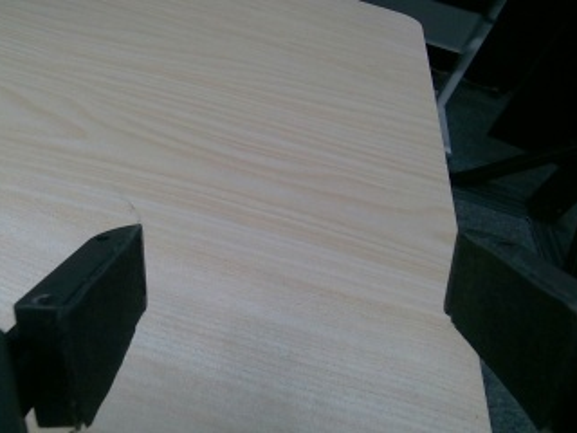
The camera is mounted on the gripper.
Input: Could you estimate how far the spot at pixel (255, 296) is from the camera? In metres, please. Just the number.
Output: 0.174
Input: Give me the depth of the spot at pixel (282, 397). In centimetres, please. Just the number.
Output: 14.9
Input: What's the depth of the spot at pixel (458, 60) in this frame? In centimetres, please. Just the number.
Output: 154.4
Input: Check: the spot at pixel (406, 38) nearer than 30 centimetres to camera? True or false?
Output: False.
